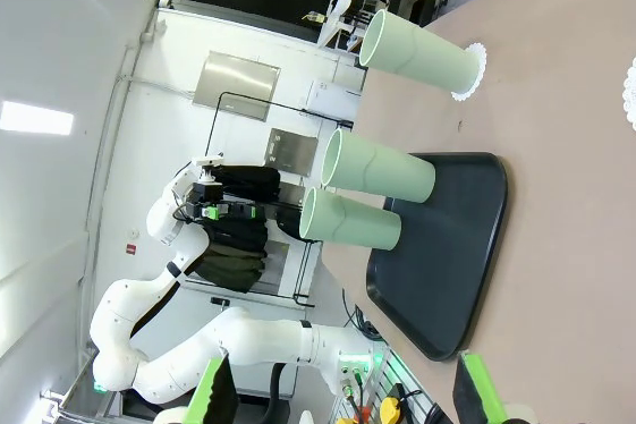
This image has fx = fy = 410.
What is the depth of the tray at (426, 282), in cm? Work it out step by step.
Physical size ≈ 26.6 cm
Opposite edges: (410, 338), (459, 153)
Size in the image = √((459 - 410)² + (338 - 153)²) = 191 px
Depth = focal length · physical size / size in the image = 410 · 26.6 / 191 = 57.1 cm
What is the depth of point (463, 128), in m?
0.555
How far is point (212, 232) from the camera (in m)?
4.015
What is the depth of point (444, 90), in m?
0.626
